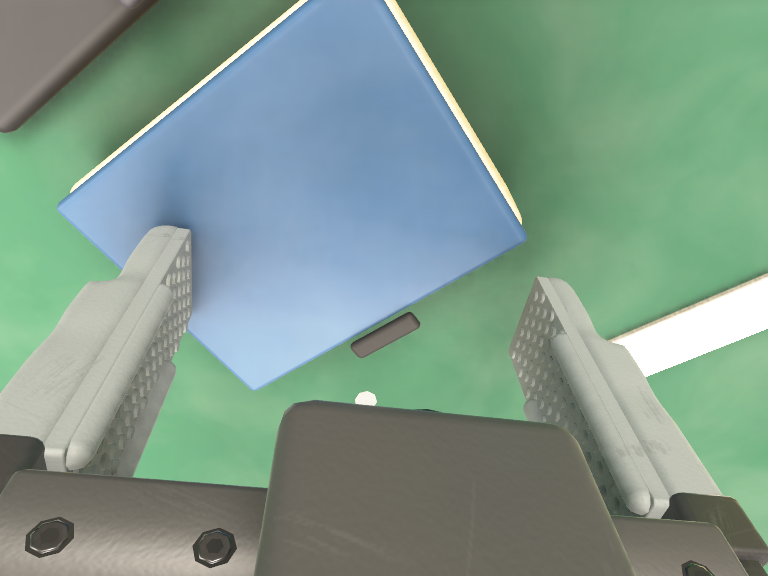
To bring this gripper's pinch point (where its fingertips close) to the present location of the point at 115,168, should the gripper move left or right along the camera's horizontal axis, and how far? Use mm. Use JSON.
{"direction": "left", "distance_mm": 60}

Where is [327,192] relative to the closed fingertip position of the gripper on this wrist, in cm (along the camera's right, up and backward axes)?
(-0.8, 2.6, 1.9)

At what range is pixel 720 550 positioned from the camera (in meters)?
0.075

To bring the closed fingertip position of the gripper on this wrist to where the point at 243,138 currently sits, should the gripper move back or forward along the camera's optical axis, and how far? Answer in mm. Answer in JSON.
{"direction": "back", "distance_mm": 26}

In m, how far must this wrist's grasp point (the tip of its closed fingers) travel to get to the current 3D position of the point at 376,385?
0.064

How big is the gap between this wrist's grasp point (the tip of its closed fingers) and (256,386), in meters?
0.048

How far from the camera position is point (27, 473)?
2.63 inches

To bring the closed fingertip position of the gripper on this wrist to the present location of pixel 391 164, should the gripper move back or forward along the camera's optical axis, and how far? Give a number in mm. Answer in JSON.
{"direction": "back", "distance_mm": 23}

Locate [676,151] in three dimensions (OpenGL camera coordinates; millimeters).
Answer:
(85, 40, -161)

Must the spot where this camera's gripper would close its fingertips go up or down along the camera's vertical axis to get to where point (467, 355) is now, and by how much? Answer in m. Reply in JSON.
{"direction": "down", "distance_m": 0.023}

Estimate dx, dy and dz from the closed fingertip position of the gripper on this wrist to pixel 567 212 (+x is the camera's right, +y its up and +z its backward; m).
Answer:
(0.063, 0.025, -0.014)

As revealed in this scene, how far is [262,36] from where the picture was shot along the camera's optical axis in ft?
0.411

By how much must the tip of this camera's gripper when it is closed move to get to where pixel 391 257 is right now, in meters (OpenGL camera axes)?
(0.008, 0.010, 0.009)

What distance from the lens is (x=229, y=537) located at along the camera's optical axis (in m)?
0.064

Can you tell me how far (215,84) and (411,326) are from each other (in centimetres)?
8.0

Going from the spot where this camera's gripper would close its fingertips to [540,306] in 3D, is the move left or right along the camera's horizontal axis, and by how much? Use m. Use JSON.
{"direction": "right", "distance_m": 0.049}

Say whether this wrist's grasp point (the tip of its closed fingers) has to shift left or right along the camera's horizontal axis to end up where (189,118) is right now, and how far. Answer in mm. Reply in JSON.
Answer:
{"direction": "left", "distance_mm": 40}

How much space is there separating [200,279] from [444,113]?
7.9 cm

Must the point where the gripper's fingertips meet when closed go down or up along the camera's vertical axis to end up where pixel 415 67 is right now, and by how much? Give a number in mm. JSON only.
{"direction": "up", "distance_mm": 51}

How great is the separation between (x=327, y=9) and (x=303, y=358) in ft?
0.315
